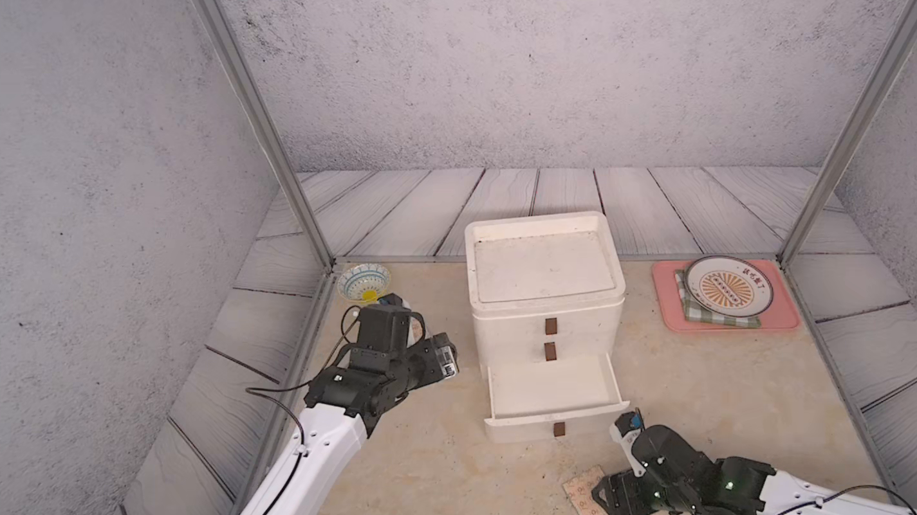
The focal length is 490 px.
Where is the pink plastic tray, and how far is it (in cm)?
(668, 305), 113.2 cm
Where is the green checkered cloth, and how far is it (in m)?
(693, 310), 1.105 m
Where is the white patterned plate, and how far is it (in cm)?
(725, 285), 116.0 cm
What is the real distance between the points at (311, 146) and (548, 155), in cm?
51.0
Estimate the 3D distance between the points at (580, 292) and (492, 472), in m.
0.369
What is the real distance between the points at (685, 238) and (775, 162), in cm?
26.3
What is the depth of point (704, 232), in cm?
122.1
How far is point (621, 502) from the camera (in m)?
0.717
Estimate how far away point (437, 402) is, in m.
0.981
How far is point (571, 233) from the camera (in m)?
0.952
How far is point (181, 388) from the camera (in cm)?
75.4
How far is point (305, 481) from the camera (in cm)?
46.1
